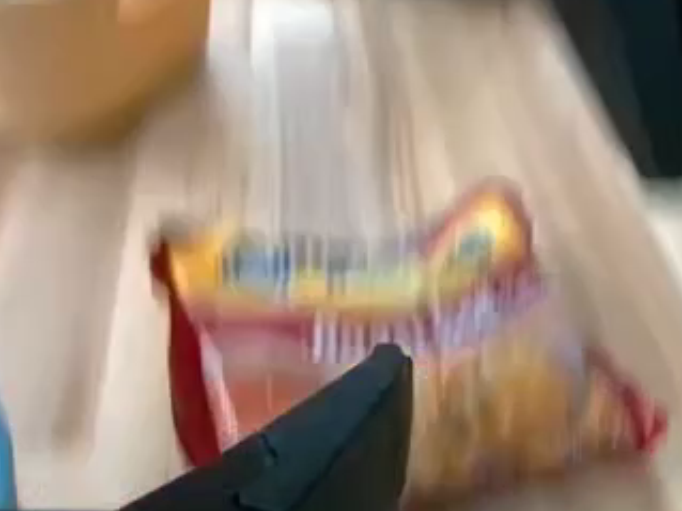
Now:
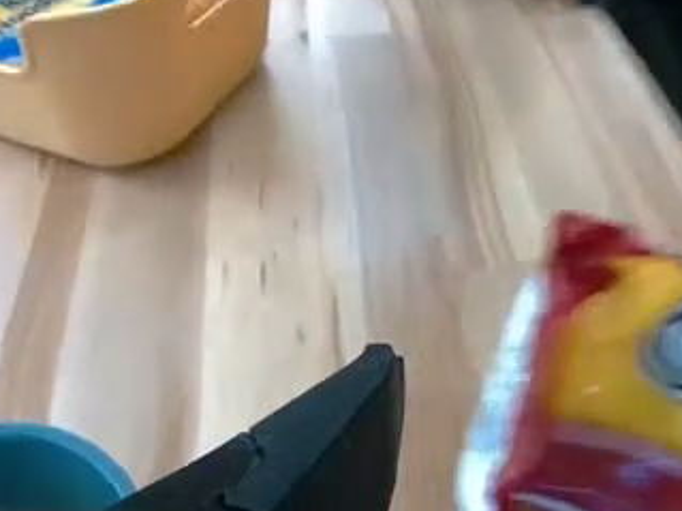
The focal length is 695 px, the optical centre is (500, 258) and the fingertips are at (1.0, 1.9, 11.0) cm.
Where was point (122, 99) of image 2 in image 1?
[50, 78]
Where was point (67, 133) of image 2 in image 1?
out of view
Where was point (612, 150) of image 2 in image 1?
[537, 150]
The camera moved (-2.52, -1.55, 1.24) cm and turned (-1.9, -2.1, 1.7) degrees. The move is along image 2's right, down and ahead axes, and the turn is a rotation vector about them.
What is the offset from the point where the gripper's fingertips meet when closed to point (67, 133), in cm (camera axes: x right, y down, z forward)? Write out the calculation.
Same point in image 1: out of view, so can't triangulate
Depth by eye: about 26.3 cm
Right of the camera: about -16.6 cm
Down from the camera: about -4.8 cm
Offset = (right, down, depth) - fingertips = (-16.6, -4.8, 26.3) - (1.0, 1.9, 11.0) = (-17.6, -6.7, 15.3) cm
Is that point where the fingertips would close? no
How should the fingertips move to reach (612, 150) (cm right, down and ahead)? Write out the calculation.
Same point in image 1: (537, 150)
Lens distortion: small
With the camera's turn undone = (537, 150) rotated by (1.9, 2.1, -1.7) degrees = (559, 125)
Parallax in x = 559 - 612 = -53 px
Pixels from centre = 559 - 500 = 59 px
Depth = (focal length * move right - pixels from centre * move ahead) / parallax = (695 * (-2.52) - 59 * 1.24) / (-53) = (-1751.4 - 73.16) / (-53) = -1824.56 / (-53) = 34.4 cm
Right of the camera = (x - centre x) * depth / focal length = (612 - 500) * 34.4 / 695 = 5.5 cm
Down from the camera = (y - centre y) * depth / focal length = (150 - 258) * 34.4 / 695 = -5.3 cm
Offset = (right, down, depth) - fingertips = (5.5, -5.3, 34.4) - (1.0, 1.9, 11.0) = (4.5, -7.2, 23.4) cm
Is that point where the fingertips would close? no
